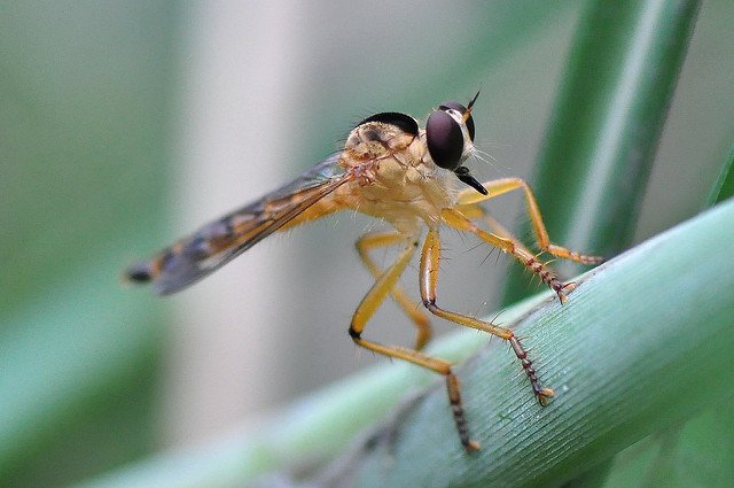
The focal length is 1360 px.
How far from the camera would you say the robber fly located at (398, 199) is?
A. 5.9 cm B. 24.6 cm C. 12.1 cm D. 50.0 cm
A
